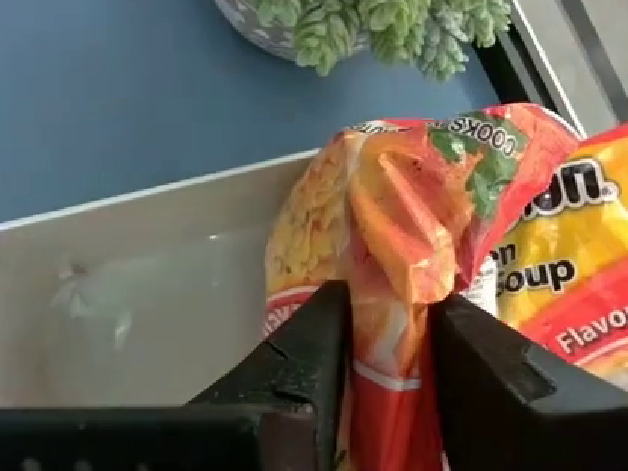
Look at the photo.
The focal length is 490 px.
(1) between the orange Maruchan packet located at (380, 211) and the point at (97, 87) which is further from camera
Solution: the point at (97, 87)
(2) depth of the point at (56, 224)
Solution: 12.2 centimetres
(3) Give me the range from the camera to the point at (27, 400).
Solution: 16.9 centimetres
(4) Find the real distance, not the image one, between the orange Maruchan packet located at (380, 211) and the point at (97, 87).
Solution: 15.9 centimetres
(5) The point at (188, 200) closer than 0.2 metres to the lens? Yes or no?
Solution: yes
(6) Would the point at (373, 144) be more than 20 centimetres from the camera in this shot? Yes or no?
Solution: no
